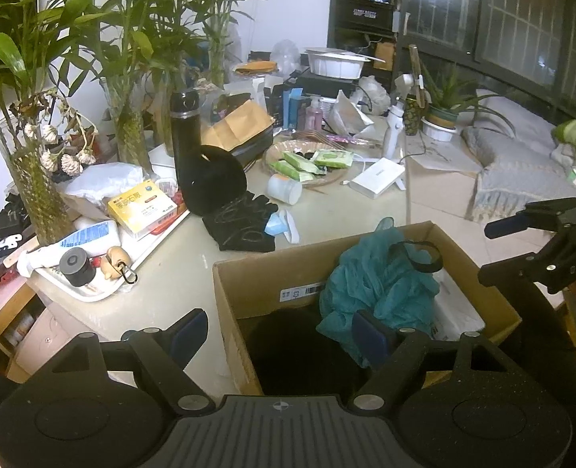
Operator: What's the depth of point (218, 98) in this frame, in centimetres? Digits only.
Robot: 85.8
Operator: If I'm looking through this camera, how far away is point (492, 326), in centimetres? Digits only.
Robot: 24.9
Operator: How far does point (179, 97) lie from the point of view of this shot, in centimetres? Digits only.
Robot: 51.6
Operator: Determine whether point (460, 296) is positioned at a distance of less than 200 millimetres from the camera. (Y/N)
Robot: N
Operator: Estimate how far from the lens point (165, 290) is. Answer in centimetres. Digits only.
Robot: 44.1
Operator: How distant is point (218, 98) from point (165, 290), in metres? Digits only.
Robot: 0.670
